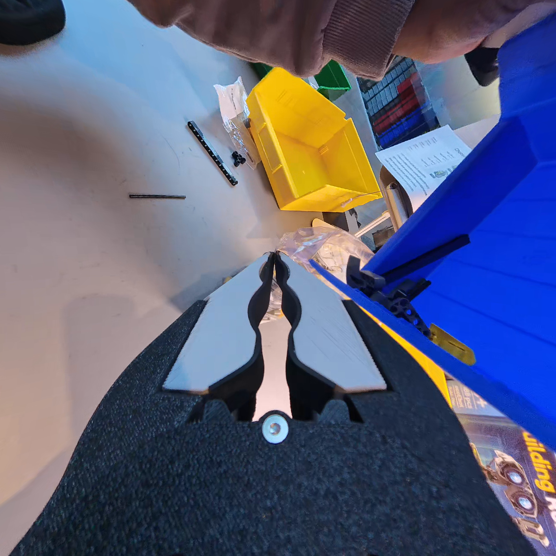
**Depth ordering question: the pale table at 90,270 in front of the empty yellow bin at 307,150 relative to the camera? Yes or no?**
yes

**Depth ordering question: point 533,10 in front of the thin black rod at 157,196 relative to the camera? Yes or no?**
yes

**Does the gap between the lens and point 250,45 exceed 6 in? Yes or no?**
yes

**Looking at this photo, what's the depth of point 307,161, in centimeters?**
Roughly 55.9 cm from the viewpoint.

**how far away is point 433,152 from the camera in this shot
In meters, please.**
Estimated at 0.385 m.

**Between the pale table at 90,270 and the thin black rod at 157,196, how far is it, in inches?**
Looks like 4.3 in.

